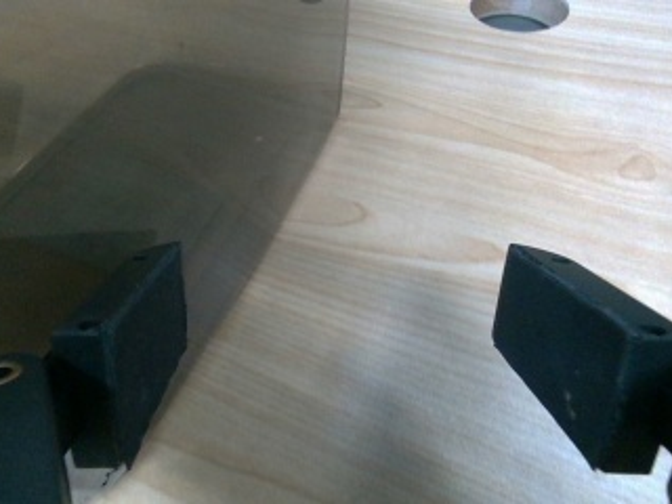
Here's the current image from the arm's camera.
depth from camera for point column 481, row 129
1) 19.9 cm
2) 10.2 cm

1)

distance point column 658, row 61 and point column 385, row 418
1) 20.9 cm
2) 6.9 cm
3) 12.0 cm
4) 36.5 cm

1)

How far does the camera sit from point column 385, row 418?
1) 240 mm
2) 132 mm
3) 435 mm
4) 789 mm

2)

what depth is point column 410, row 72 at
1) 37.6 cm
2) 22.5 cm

2)

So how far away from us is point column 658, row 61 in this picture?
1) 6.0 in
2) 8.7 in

2)

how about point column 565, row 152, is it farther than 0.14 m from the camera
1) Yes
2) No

1)

